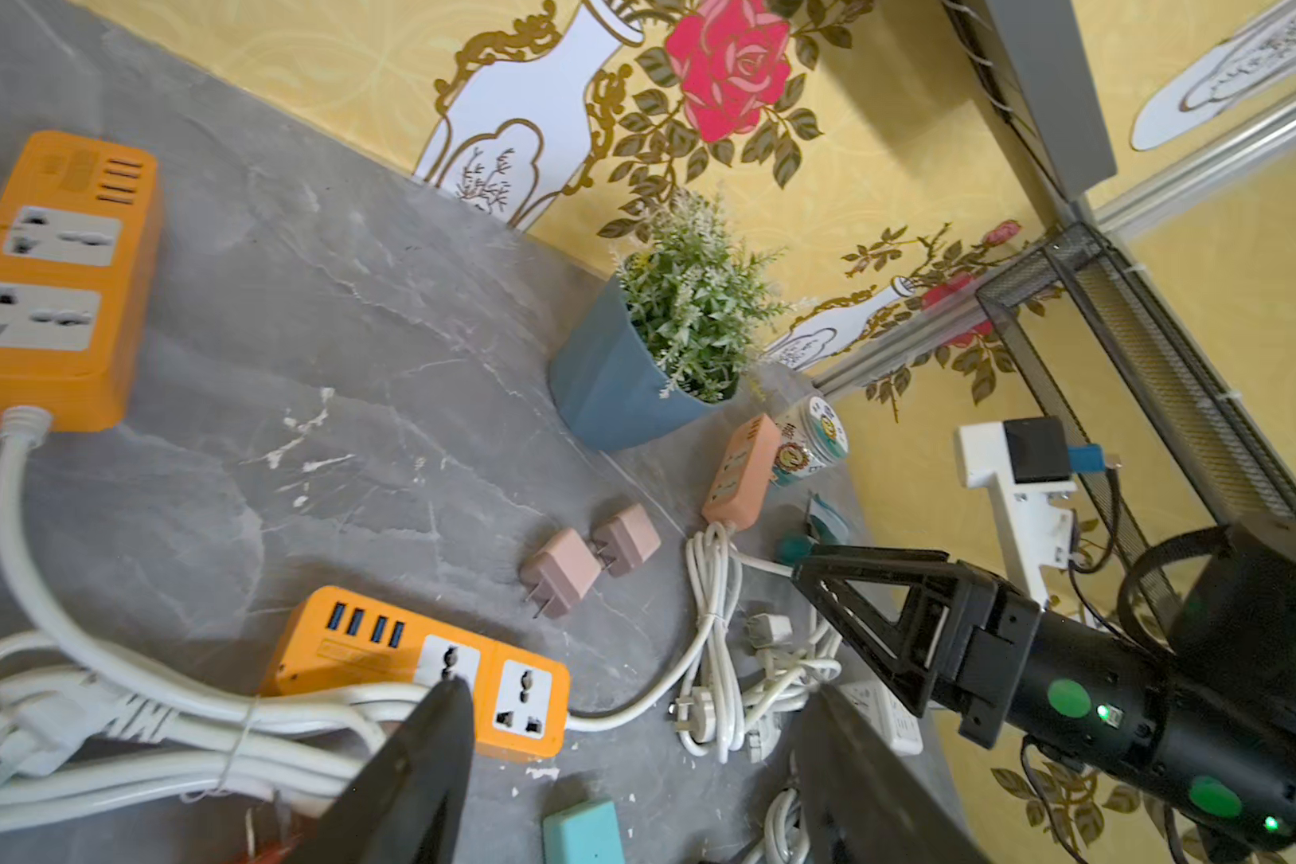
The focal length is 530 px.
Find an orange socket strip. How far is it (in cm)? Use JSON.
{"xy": [349, 638], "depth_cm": 26.3}
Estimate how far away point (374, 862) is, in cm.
6.4
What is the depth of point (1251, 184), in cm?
61.7
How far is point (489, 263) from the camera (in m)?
0.492
